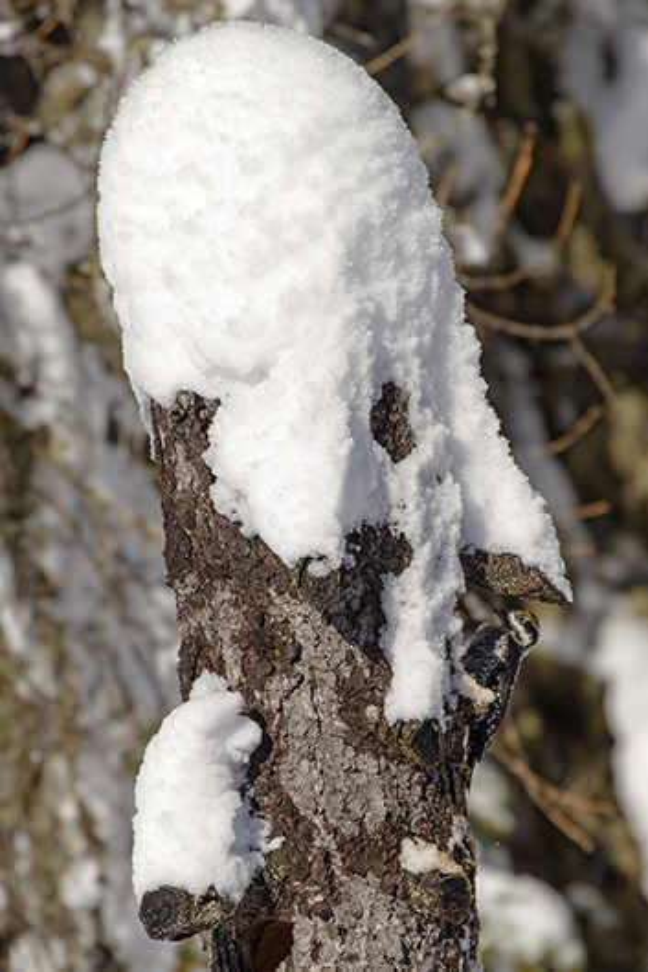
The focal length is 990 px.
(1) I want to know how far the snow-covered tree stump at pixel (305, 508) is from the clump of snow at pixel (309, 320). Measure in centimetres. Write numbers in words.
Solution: twenty-one centimetres
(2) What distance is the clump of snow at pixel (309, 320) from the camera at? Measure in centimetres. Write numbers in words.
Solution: one hundred nine centimetres
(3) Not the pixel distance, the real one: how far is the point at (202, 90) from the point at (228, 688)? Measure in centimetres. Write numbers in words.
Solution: sixty-nine centimetres
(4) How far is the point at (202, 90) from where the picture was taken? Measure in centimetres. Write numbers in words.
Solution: one hundred twelve centimetres
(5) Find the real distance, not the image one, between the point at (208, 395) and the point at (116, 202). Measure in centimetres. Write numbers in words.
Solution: twenty-five centimetres
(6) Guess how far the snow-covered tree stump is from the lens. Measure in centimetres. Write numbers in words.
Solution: one hundred six centimetres
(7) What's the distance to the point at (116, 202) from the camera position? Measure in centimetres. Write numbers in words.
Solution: one hundred seventeen centimetres
